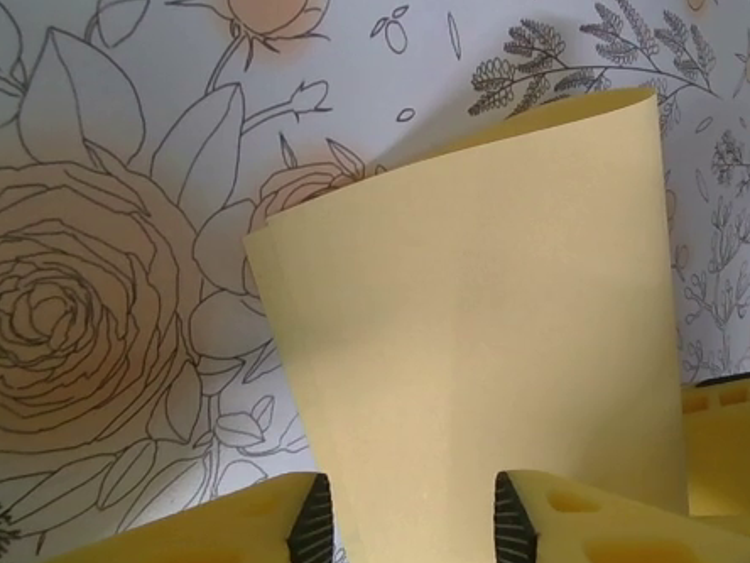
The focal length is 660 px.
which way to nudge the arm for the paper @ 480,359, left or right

Right

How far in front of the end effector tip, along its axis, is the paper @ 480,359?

3.9 cm

